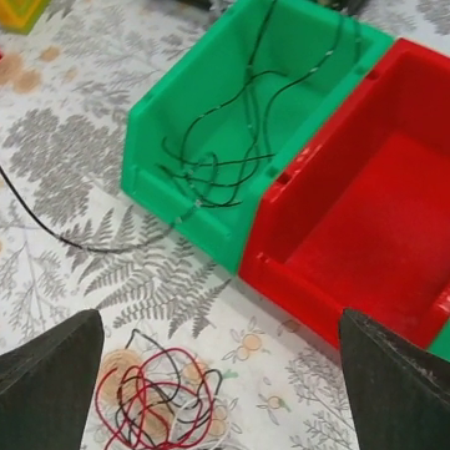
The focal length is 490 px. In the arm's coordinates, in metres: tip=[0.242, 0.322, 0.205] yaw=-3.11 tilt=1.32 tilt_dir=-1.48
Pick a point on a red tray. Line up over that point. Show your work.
Red tray: pixel (388, 216)
Going straight down, the gripper lands at: (293, 411)
Gap right in the image ≈ 0.076 m
Gap up in the image ≈ 0.129 m
Image right, in the arm's axes = (cos(yaw), sin(yaw)) = (cos(-3.11), sin(-3.11)) = (-1.000, -0.032)
Image up, in the arm's axes = (-sin(yaw), cos(yaw)) = (0.032, -1.000)
Move = gap right × image right + gap up × image up = 0.076 × (-1.000, -0.032) + 0.129 × (0.032, -1.000) = (-0.072, -0.131) m
Target = tip + move = (0.242, 0.322) + (-0.072, -0.131) = (0.170, 0.191) m
Distance to move = √((-0.072)² + (-0.131)²) = 0.149 m
Lined up to begin with (within 0.02 m)? 0.149 ≥ 0.02, so no
